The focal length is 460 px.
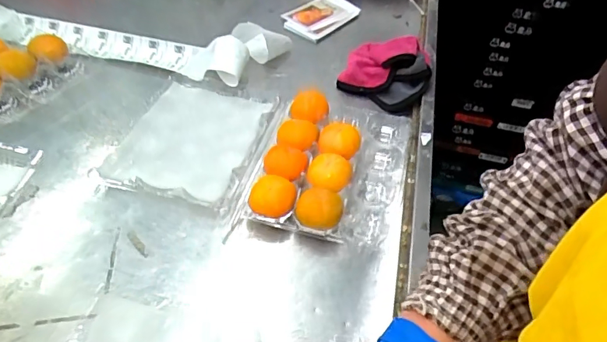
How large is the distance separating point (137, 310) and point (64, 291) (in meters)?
0.08

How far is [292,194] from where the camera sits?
1.661ft

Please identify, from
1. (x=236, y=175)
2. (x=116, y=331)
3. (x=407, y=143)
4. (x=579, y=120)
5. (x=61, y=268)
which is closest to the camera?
(x=579, y=120)

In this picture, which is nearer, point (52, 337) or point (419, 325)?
point (419, 325)

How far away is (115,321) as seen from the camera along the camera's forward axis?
0.43m

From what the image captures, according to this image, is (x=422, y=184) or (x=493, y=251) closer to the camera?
(x=493, y=251)

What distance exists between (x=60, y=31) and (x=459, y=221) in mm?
657

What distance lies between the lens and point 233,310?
44.4 centimetres

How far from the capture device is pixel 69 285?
0.46 meters

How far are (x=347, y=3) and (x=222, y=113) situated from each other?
0.34 m

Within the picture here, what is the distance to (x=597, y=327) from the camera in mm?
175

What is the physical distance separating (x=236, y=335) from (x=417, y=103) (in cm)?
40.6

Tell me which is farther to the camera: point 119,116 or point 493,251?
point 119,116

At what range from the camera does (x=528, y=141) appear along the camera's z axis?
1.116ft

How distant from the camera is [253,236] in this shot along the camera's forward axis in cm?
52.0

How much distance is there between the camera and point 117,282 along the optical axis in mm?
457

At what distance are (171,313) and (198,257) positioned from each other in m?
0.07

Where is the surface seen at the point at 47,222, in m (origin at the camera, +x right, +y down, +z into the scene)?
(-0.275, 0.056, 0.506)

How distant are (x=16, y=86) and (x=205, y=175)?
0.29 meters

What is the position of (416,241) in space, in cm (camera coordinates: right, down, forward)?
(12.2, 7.6, 49.5)

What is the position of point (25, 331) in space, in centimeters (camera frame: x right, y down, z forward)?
(-25.4, 14.7, 42.9)

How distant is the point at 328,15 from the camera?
0.80 m

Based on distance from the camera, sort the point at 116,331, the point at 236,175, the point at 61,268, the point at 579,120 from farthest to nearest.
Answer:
the point at 236,175 → the point at 61,268 → the point at 116,331 → the point at 579,120
